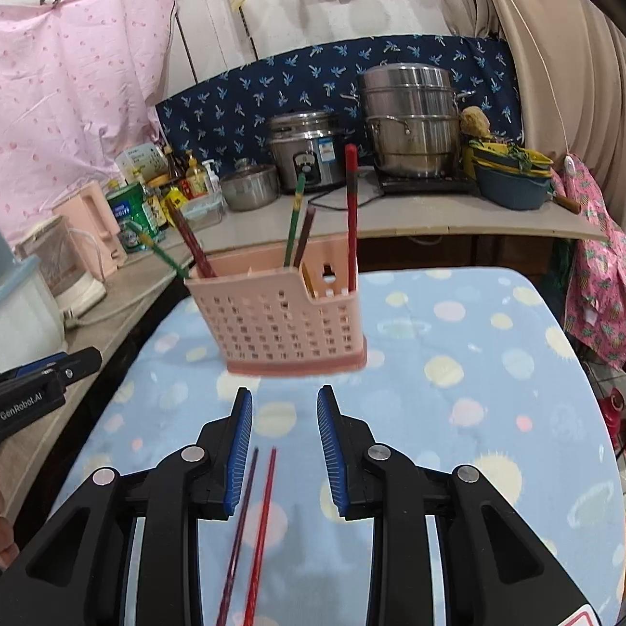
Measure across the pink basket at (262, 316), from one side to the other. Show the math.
True size ≈ 15.8 cm
Opposite edges: (265, 245), (285, 375)
Size in the image = sqrt((285 - 265)^2 + (375 - 245)^2) = 132 px
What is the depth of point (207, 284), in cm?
30.5
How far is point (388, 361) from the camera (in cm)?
34.3
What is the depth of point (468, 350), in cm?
31.7
